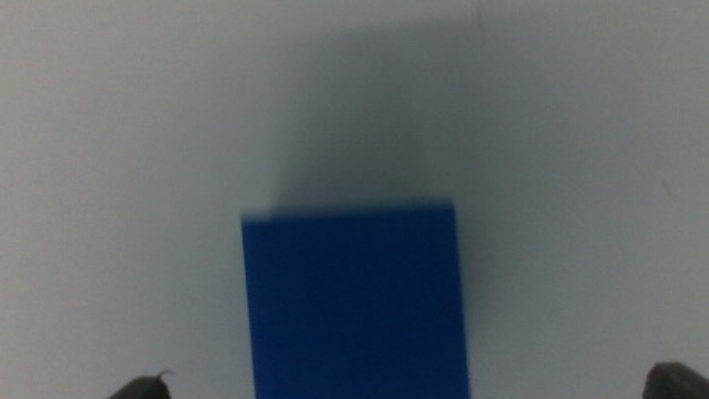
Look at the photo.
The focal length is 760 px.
Estimate the camera's range to the blue cube at pixel <356, 320>. Use cm. Roughly is fine. It's roughly 18 centimeters from the lens.
Given 12 centimeters, is the point at <617, 128> nearer the camera than that? Yes or no? no
I'd like the distance from the camera to the point at <63, 127>. Use cm. Roughly is fine. Depth: 23 centimeters.
Find the depth of the point at <425, 162>. Use cm. Roughly is fine. Depth: 23 centimeters.
Report the depth value at the point at <19, 96>. Use cm. Roughly is fine. Roughly 23 centimeters from the viewpoint.
Say how far the point at <19, 96> is from the point at <314, 17>. Use cm. Roughly is fine. Looks like 9 centimeters.
I'd like the distance from the camera to the point at <578, 103>. Use cm. Roughly is fine. 22 centimeters, roughly.
